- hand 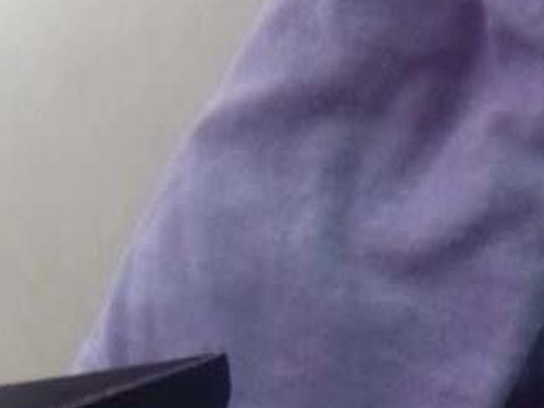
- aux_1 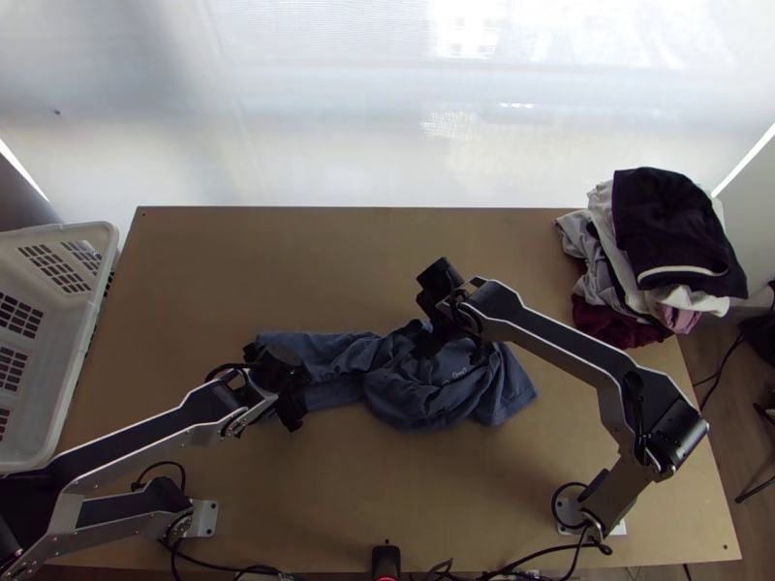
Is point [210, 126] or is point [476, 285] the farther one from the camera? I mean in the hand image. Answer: Point [210, 126]
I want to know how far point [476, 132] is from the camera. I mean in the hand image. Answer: 115 millimeters
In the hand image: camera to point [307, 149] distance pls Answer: 135 millimeters
